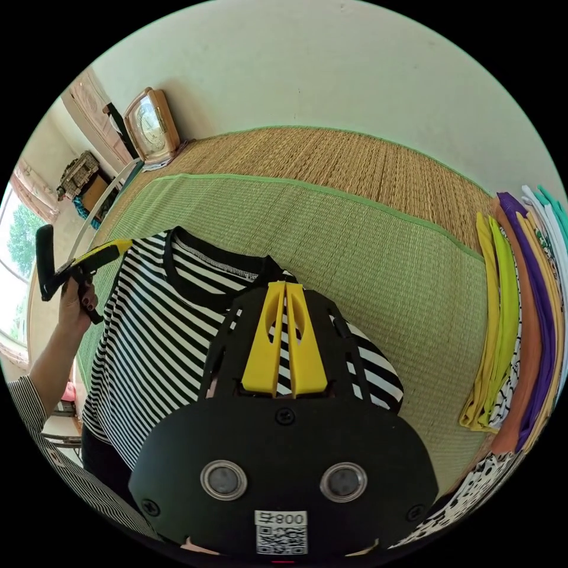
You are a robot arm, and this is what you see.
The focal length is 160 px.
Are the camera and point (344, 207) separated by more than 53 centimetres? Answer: No
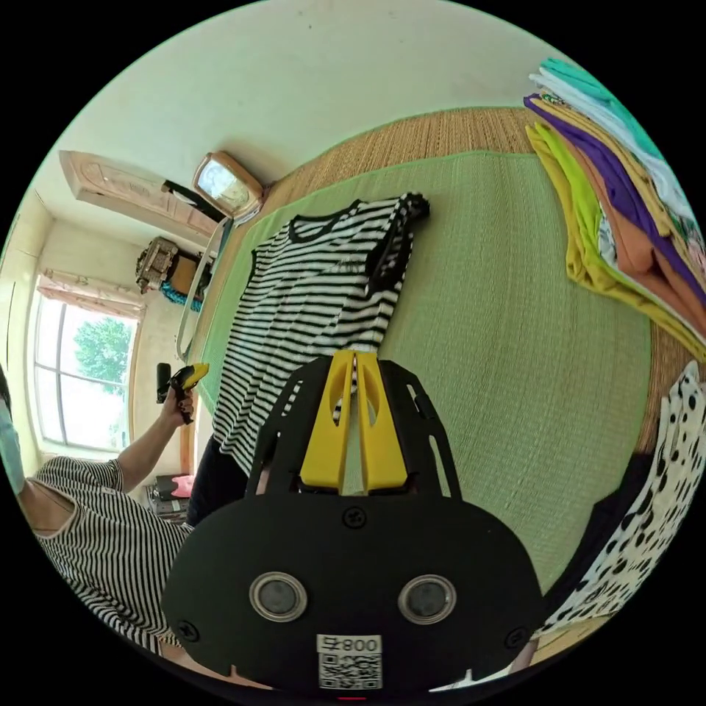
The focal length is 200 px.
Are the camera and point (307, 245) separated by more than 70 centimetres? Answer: No
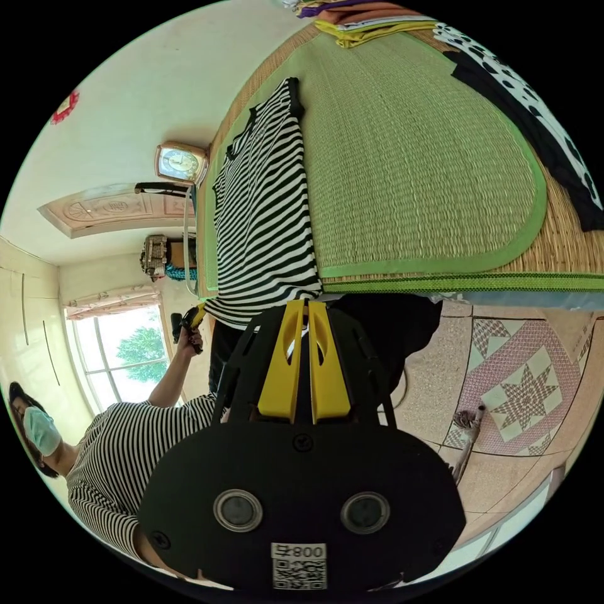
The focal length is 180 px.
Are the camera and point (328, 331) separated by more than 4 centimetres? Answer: Yes
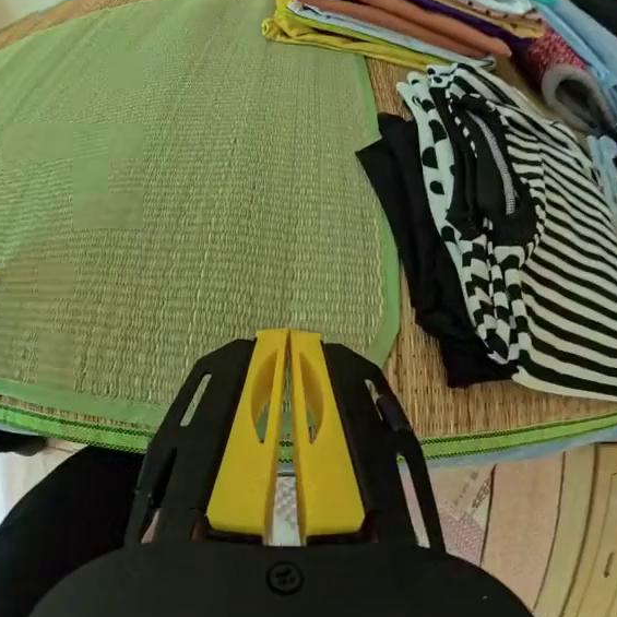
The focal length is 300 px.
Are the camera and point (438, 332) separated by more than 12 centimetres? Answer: Yes
